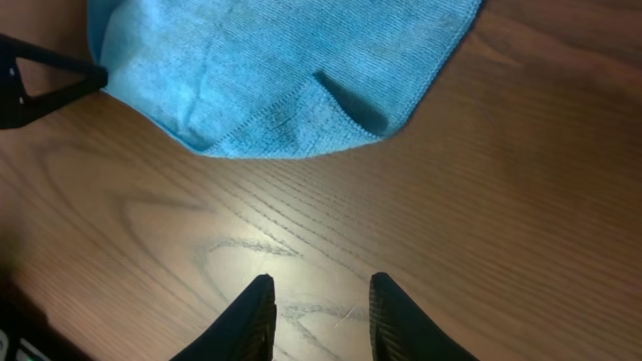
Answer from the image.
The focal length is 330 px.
To point the jaws dead-on at the cloth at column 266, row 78, how much should they move horizontally and vertically in the gripper's frame?
a. 40mm to the left, 38mm down
b. 40mm to the right, 38mm up
c. 40mm to the right, 38mm down
d. 40mm to the left, 38mm up
=> d.
What's the range from the camera to the cloth?
a. 418mm
b. 245mm
c. 144mm
d. 713mm
=> b.
